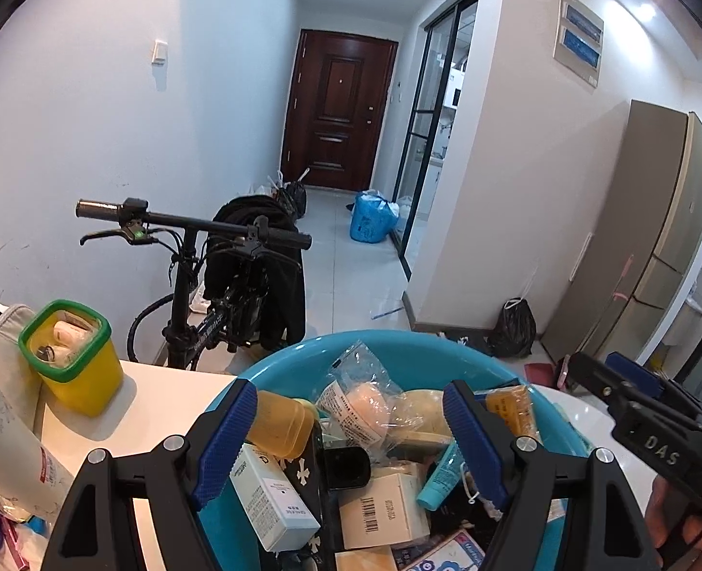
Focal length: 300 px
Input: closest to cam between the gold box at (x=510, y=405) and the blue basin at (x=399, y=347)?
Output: the gold box
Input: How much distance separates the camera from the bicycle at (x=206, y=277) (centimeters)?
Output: 89.3 cm
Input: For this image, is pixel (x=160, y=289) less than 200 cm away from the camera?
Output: yes
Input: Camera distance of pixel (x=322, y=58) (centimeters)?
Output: 281.7 cm
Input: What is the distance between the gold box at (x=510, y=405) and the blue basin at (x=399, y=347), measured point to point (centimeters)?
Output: 12.9 cm
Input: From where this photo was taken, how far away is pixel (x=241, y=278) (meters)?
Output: 0.963 m
